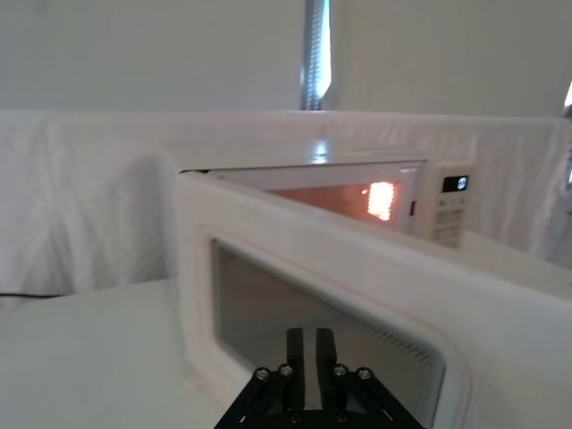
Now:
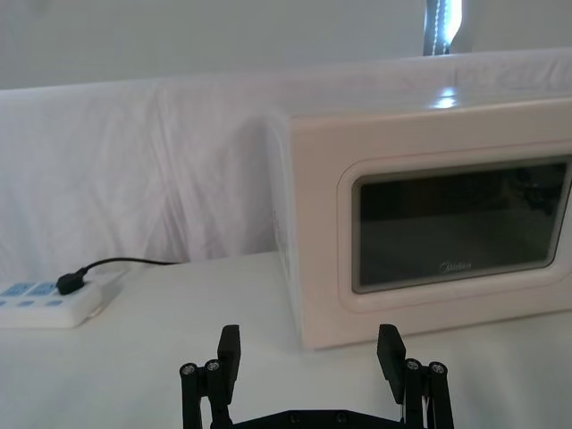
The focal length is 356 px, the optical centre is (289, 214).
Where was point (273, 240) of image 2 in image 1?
[163, 269]
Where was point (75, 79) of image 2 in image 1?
out of view
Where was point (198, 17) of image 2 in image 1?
[90, 49]
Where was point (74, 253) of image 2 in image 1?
out of view
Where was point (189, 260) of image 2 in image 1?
[73, 291]
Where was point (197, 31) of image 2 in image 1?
[88, 63]
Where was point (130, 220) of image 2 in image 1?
[6, 251]
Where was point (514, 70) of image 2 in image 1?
[365, 128]
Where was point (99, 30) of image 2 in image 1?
out of view
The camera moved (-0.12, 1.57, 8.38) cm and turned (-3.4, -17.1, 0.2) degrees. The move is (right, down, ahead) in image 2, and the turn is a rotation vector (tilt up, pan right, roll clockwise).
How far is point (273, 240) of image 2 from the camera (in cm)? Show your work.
In image 1: (163, 269)
Lens distortion: small
Without the rotation = (163, 269) rotated by (3.4, 17.1, -0.2) degrees = (275, 245)
Shift in y = 245 - 240 = 5 px, too small to triangulate
Estimated depth ~ 68.1 cm
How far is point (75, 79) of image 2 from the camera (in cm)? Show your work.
In image 1: out of view, so can't triangulate
Estimated depth ~ 72.4 cm
